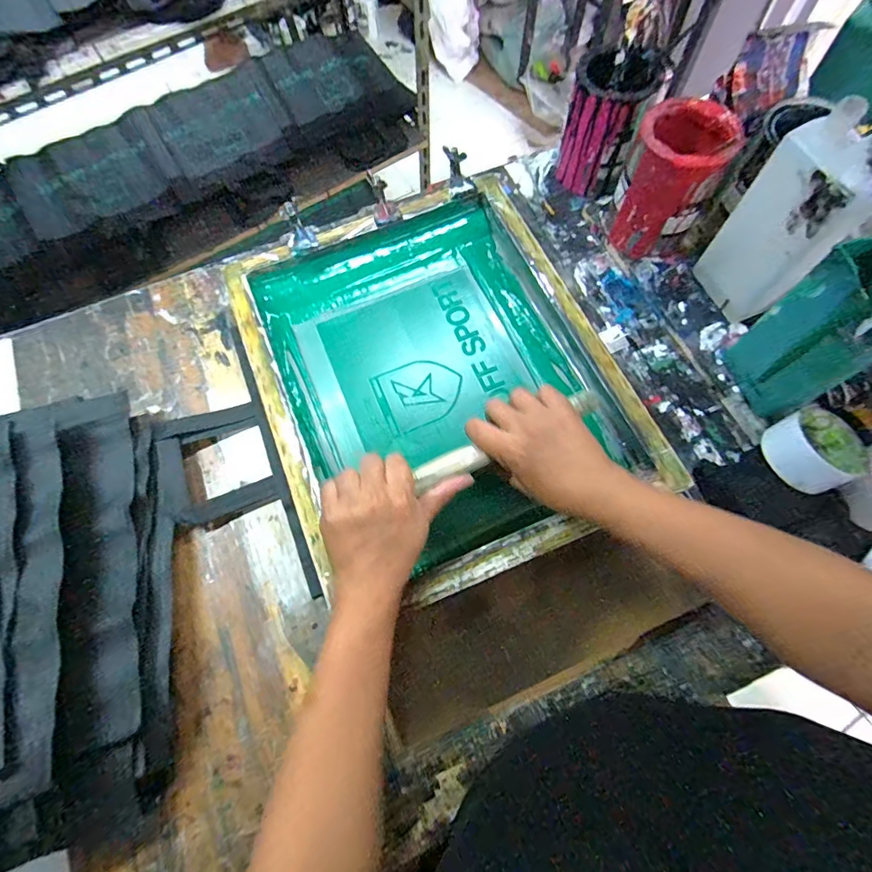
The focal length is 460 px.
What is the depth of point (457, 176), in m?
0.617
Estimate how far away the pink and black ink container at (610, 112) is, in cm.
63.2
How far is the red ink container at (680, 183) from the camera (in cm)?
58.1
